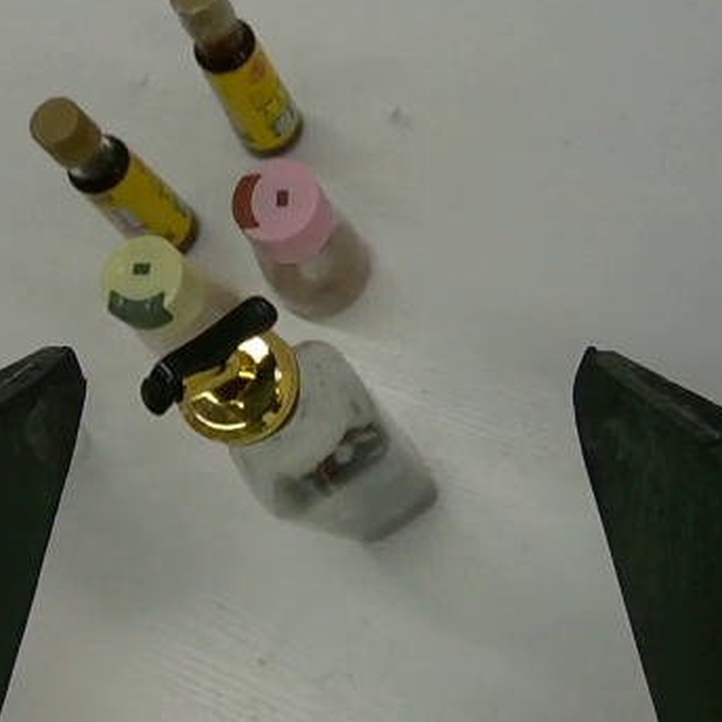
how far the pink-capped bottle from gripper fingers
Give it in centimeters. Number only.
28.0
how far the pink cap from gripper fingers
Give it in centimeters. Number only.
27.4
